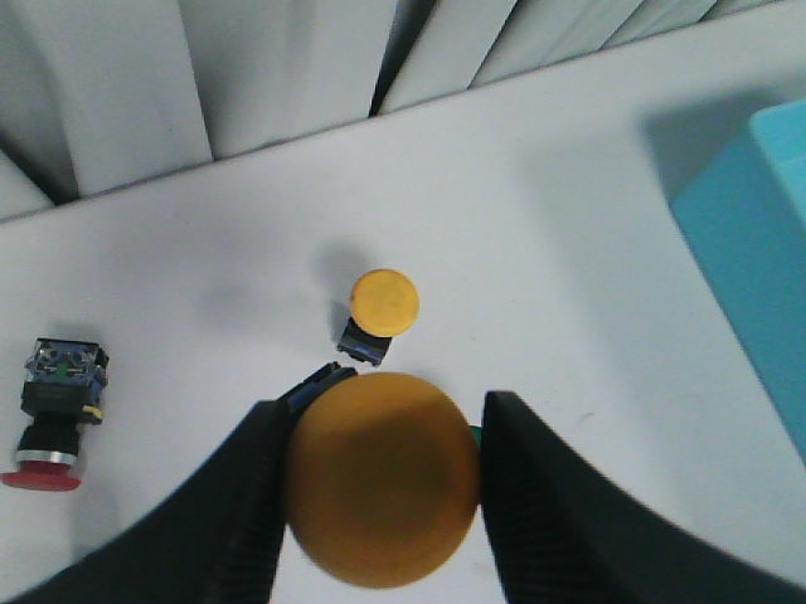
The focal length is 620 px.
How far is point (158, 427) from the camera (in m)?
0.375
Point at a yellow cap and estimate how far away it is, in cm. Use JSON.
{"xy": [384, 301], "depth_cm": 34.4}
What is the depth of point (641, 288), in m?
0.460
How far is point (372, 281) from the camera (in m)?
0.345
